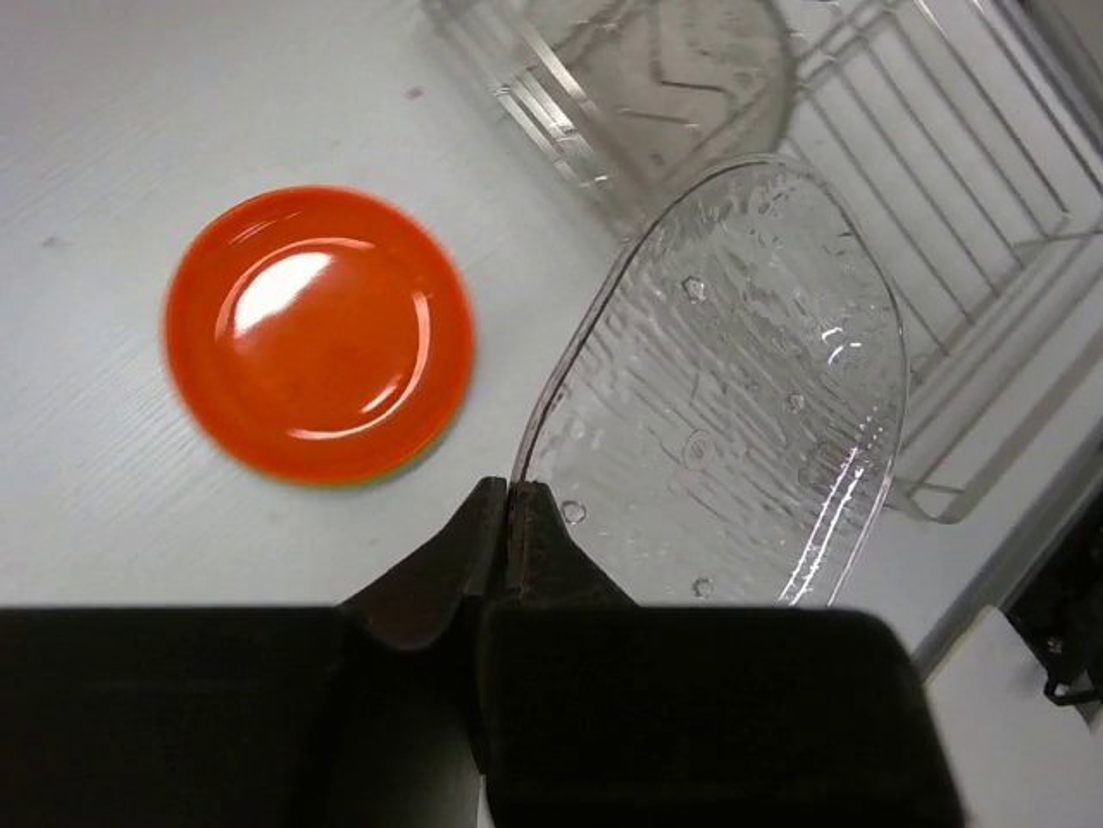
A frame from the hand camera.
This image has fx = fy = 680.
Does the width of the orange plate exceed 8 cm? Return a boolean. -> true
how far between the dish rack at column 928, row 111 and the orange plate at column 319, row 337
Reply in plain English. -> Around 44.5 cm.
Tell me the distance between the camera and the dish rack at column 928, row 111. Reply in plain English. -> It's 47.4 cm away.
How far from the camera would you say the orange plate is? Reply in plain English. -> Estimated at 35.6 cm.
